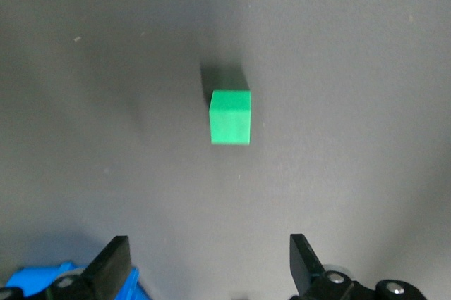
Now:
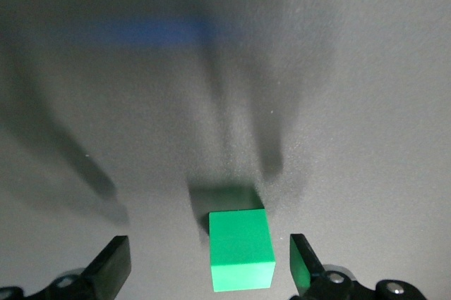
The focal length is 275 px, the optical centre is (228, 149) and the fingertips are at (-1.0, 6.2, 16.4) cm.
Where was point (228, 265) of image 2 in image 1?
[220, 110]
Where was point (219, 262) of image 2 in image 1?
[215, 109]
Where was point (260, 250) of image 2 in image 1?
[243, 106]
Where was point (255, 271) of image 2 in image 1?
[238, 121]
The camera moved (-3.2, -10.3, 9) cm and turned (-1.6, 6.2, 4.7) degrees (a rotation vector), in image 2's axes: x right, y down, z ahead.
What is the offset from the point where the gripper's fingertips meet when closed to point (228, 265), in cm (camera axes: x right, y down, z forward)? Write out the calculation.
Same point in image 1: (220, 110)
Lens distortion: small
Without the rotation = (220, 110) rotated by (1.6, -6.2, -4.7) degrees = (186, 104)
Disparity in y = 104 - 265 = -161 px
Pixels from centre = 104 - 149 = -45 px
Depth = (focal length * move down - pixels from centre * move ahead) / disparity = (275 * (-10.3) - (-45) * 9) / (-161) = (-2832.5 - (-405)) / (-161) = -2427.5 / (-161) = 15.1 cm
Right of the camera = (x - centre x) * depth / focal length = (228 - 228) * 15.1 / 275 = 0.0 cm
Down from the camera = (y - centre y) * depth / focal length = (265 - 149) * 15.1 / 275 = 6.4 cm
Offset = (right, down, depth) - fingertips = (0.0, 6.4, 15.1) - (-1.0, 6.2, 16.4) = (1.0, 0.2, -1.3) cm
Would closing now pinch that exact spot? yes
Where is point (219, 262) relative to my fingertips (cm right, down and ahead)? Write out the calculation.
Same point in image 1: (215, 109)
Lens distortion: small
Without the rotation = (215, 109) rotated by (1.6, -6.2, -4.7) degrees = (181, 103)
Disparity in y = 103 - 262 = -159 px
Pixels from centre = 103 - 149 = -46 px
Depth = (focal length * move down - pixels from centre * move ahead) / disparity = (275 * (-10.3) - (-46) * 9) / (-159) = (-2832.5 - (-414)) / (-159) = -2418.5 / (-159) = 15.2 cm
Right of the camera = (x - centre x) * depth / focal length = (219 - 228) * 15.2 / 275 = -0.5 cm
Down from the camera = (y - centre y) * depth / focal length = (262 - 149) * 15.2 / 275 = 6.2 cm
Offset = (right, down, depth) - fingertips = (-0.5, 6.2, 15.2) - (-1.0, 6.2, 16.4) = (0.5, 0.0, -1.2) cm
Would closing now pinch that exact spot? yes
